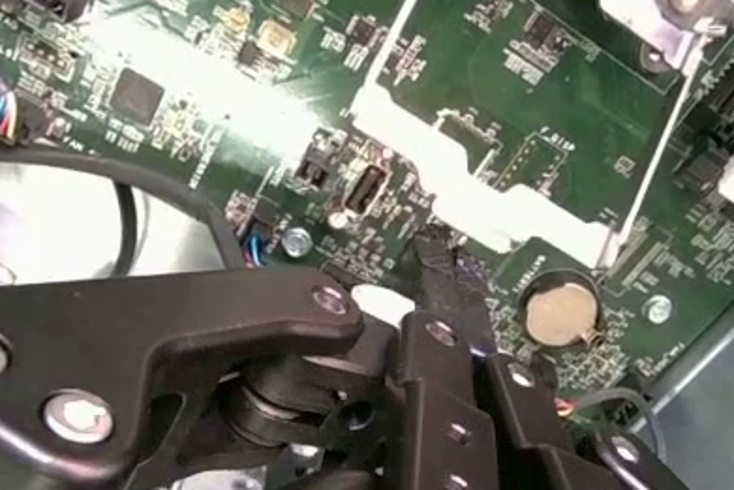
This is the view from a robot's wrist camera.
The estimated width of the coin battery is 0.8 in.
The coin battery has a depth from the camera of 7.9 in.
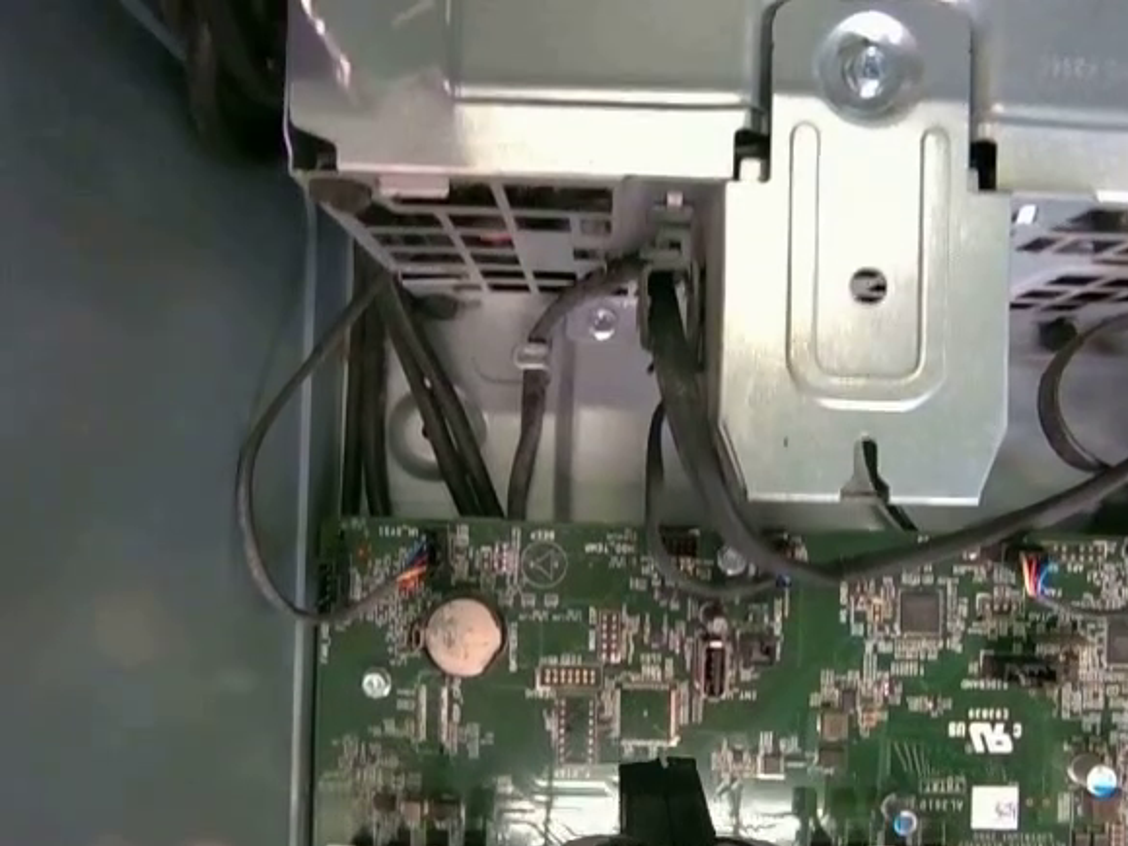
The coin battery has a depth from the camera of 7.9 in.
